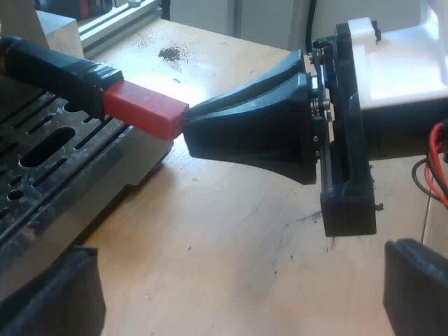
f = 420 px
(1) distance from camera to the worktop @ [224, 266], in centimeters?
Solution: 34.8 centimetres.
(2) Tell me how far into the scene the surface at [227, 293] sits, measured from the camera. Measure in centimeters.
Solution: 33.0 centimetres.
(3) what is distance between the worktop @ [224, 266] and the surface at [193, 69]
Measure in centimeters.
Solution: 33.5 centimetres.
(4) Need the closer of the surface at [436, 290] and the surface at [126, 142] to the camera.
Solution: The surface at [436, 290].
